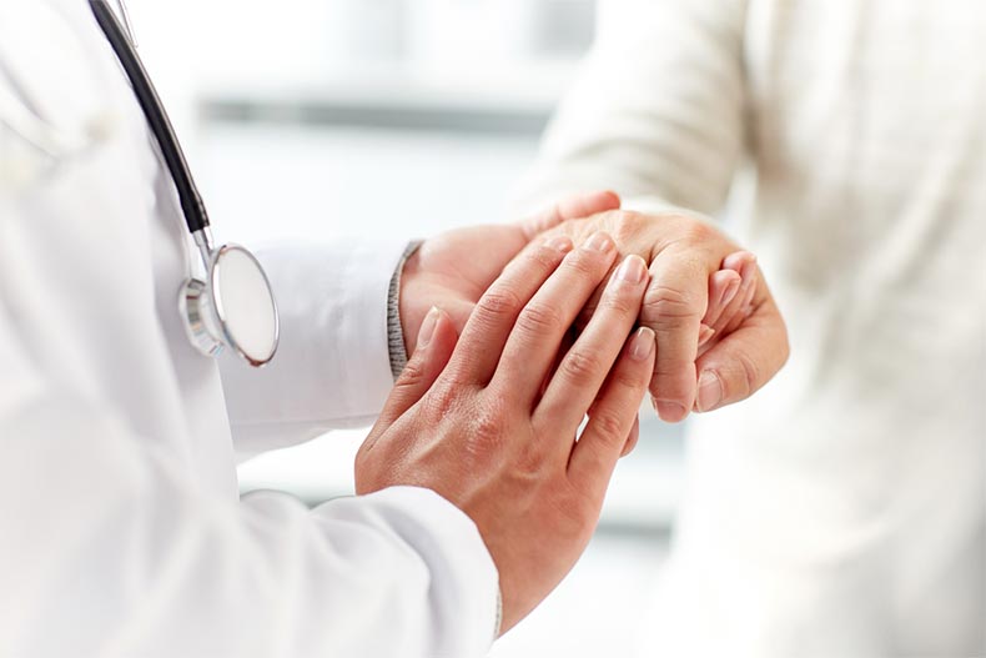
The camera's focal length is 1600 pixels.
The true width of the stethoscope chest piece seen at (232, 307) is 5.0 centimeters.
